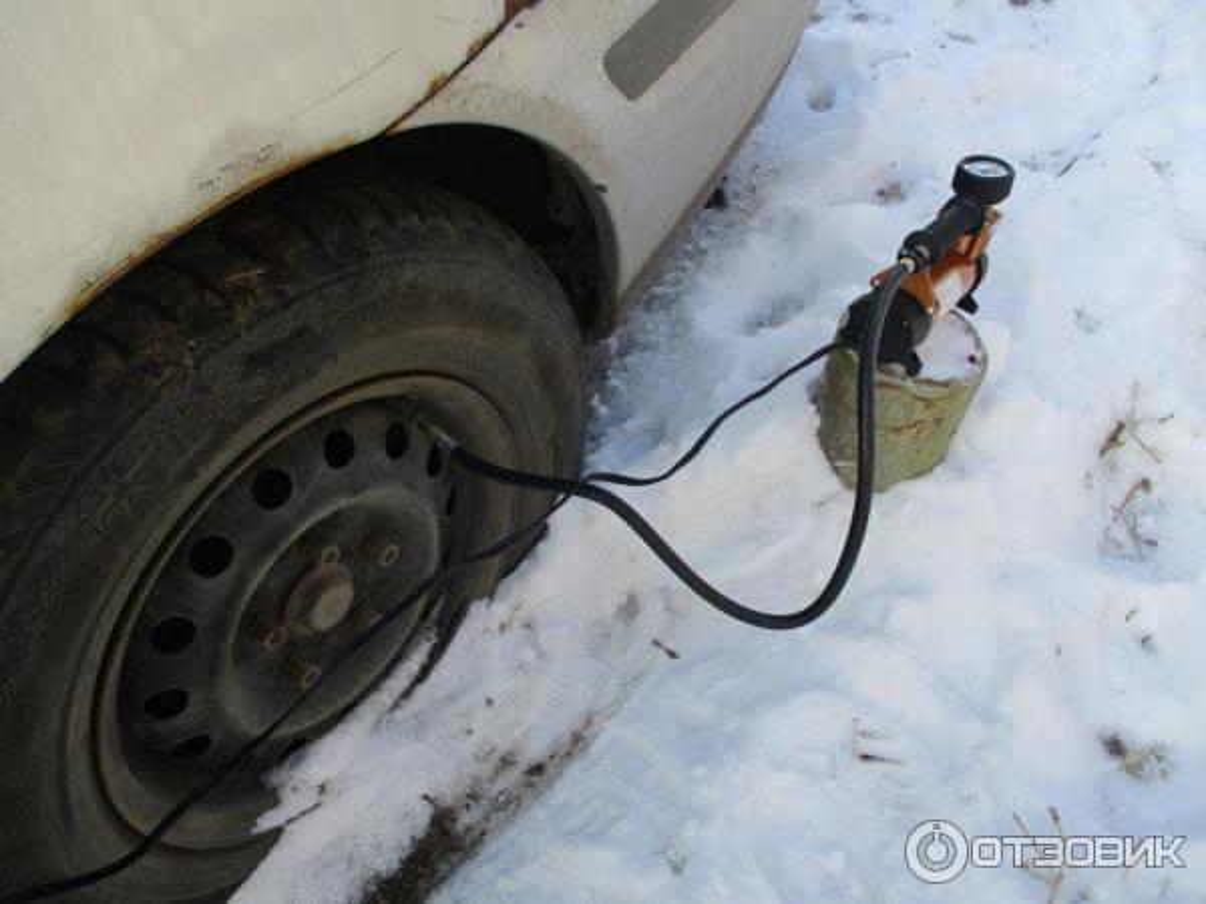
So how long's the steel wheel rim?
Approximately 37.0 cm.

